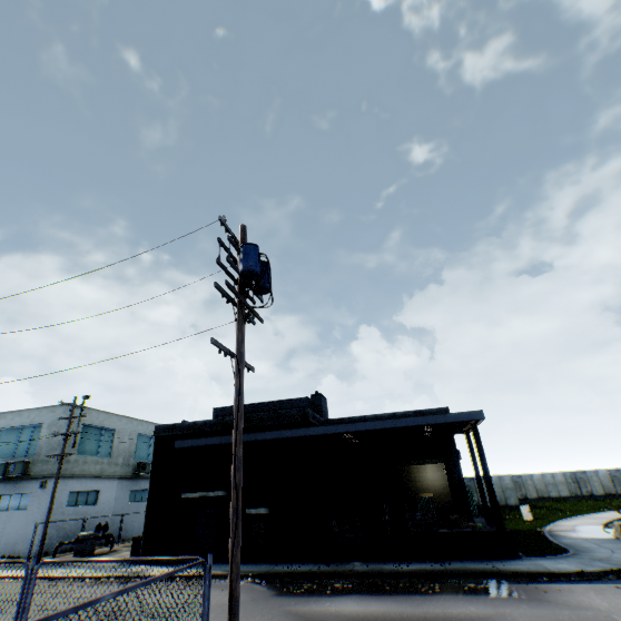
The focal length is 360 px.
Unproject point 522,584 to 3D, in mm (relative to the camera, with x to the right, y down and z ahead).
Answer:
(7207, 9385, 12326)

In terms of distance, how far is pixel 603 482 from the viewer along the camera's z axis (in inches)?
1762

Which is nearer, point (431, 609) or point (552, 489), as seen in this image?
point (431, 609)

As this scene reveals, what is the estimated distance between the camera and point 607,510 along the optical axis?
109 feet

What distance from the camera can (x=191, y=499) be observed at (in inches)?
789

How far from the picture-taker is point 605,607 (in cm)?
991

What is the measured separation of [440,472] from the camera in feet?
89.4

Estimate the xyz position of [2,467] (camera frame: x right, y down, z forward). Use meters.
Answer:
(-22.33, 11.46, 25.18)

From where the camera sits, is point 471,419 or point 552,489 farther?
point 552,489

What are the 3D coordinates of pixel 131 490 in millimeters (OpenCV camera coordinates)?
(-16293, 16409, 31913)

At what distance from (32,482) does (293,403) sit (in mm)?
19827

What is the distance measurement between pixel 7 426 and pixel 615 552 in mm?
38963

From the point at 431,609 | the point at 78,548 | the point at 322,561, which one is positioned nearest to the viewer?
the point at 431,609

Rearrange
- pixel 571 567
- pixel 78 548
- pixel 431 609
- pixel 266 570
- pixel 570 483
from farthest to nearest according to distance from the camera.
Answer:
pixel 570 483 > pixel 78 548 > pixel 266 570 > pixel 571 567 > pixel 431 609

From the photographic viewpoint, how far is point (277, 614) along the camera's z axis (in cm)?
1061

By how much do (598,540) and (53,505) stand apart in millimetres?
33246

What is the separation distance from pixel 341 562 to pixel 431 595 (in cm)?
590

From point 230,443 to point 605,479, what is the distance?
49.5 m

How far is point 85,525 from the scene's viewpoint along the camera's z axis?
970 inches

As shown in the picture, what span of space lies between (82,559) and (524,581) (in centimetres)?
1417

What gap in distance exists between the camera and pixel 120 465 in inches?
1210

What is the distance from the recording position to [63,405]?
27.1m

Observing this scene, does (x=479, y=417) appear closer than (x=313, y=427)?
Yes
